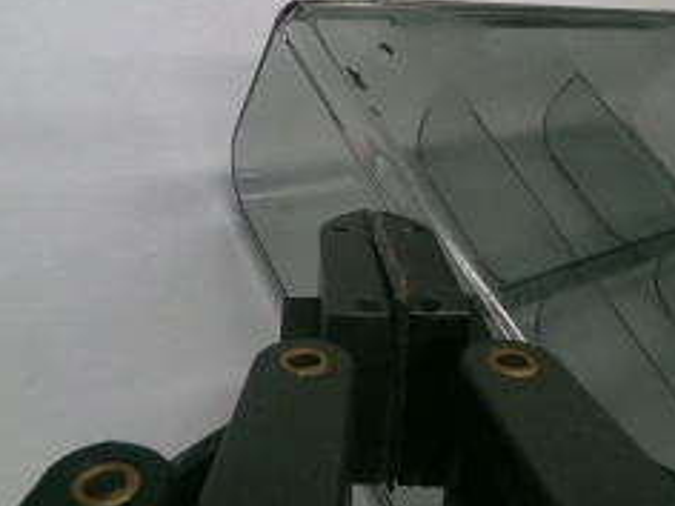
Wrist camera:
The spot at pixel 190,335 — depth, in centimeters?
13 cm

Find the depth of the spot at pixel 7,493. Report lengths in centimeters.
10 cm

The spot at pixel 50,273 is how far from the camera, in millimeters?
123 mm

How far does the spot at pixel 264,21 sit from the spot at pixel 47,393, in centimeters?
14 cm

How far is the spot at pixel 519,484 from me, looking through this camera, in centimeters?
6 cm

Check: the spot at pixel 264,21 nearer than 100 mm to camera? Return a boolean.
false

